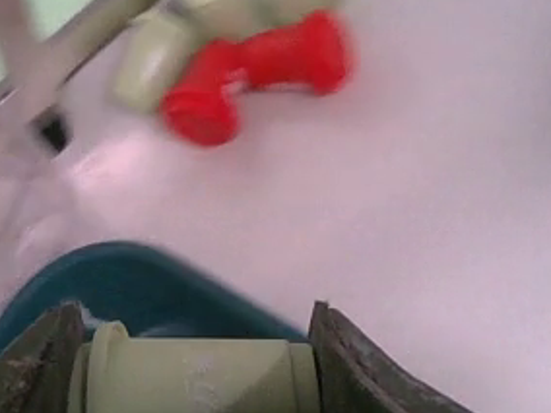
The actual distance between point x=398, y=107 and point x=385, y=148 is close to 1.9 centimetres.
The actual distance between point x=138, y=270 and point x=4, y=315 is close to 5.2 centimetres.
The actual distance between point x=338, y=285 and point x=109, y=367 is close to 18.8 centimetres.
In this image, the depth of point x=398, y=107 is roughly 32.9 centimetres.
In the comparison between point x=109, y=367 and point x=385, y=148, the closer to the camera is point x=109, y=367.
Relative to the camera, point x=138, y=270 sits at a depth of 27.1 centimetres.
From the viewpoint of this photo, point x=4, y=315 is 26.7 centimetres away.
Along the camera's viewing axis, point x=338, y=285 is 30.3 centimetres out.
